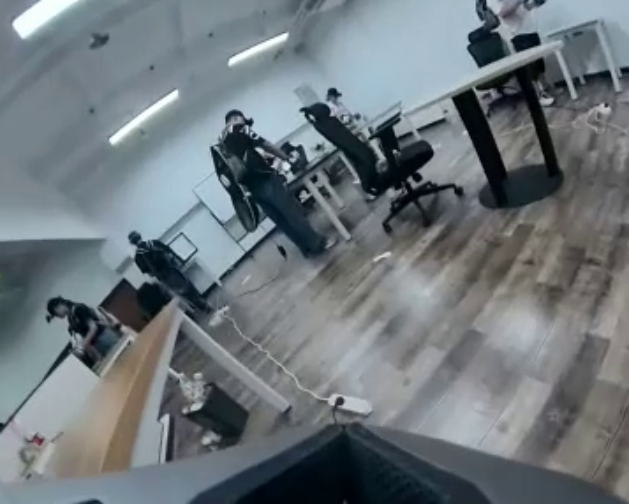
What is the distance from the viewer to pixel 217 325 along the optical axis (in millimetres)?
3179

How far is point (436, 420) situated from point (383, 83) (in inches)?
219.75

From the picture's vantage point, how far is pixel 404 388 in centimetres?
86.8

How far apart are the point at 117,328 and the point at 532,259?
3668 mm

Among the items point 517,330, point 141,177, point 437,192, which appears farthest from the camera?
point 141,177

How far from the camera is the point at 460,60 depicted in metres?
3.418

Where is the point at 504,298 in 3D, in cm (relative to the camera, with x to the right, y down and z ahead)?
(74.4, 16.5, 88.1)

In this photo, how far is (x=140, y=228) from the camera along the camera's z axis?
452.9 centimetres

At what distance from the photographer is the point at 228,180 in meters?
2.475

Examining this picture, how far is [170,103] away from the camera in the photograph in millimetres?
4533

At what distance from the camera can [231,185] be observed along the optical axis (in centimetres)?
246.7

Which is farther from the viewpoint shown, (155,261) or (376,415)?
(155,261)

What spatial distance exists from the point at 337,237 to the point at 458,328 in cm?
197.4

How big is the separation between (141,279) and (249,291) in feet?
8.815

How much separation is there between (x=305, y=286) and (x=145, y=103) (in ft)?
13.741

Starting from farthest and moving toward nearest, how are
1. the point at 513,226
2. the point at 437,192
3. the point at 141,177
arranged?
the point at 141,177 → the point at 437,192 → the point at 513,226

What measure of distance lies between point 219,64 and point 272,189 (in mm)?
3836

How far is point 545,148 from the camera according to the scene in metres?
1.186

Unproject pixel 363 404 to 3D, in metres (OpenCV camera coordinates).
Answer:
(0.181, 0.577, 0.896)

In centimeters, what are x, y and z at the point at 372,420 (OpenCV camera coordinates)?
(20.4, 61.1, 83.4)

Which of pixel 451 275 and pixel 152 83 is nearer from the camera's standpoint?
pixel 451 275

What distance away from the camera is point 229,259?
5194 millimetres

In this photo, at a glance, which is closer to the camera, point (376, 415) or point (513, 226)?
point (376, 415)
